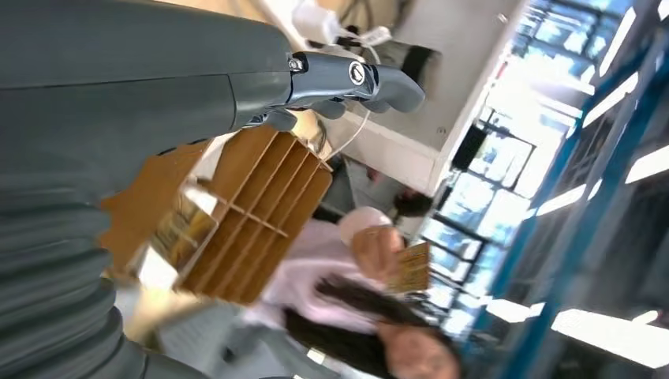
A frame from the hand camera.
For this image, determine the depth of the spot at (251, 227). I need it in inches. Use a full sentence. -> Measured from the camera, the spot at (251, 227) is 16.3 inches away.
